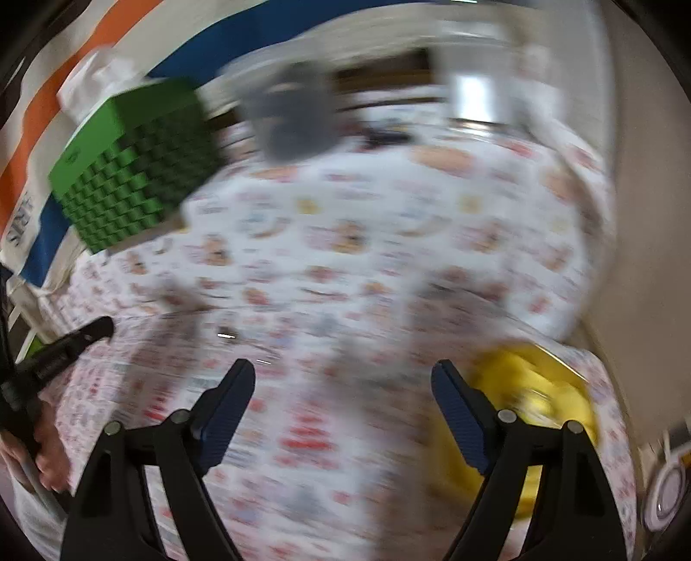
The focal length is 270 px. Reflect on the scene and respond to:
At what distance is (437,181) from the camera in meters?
0.174

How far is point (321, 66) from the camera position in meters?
0.151

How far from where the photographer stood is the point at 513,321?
21.0 cm

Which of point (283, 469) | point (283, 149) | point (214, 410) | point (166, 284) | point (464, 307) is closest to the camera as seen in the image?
point (214, 410)

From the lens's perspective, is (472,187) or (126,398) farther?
(126,398)

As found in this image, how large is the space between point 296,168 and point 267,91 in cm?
7.0

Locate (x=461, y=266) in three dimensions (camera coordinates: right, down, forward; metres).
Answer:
(0.109, -0.023, 0.229)

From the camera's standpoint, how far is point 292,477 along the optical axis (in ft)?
0.495

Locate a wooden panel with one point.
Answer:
[648,215]

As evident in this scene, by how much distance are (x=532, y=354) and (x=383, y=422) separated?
120mm

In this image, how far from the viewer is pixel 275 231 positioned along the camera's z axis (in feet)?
0.734

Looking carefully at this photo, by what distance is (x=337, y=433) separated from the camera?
0.171 meters

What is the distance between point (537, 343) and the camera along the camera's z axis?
185 millimetres

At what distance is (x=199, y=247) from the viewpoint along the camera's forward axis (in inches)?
9.21

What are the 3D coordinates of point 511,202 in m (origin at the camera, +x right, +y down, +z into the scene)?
(0.138, -0.073, 0.177)

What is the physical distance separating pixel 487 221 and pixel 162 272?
1.128ft

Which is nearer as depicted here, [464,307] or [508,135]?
[508,135]

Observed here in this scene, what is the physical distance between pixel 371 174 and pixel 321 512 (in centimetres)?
23.7
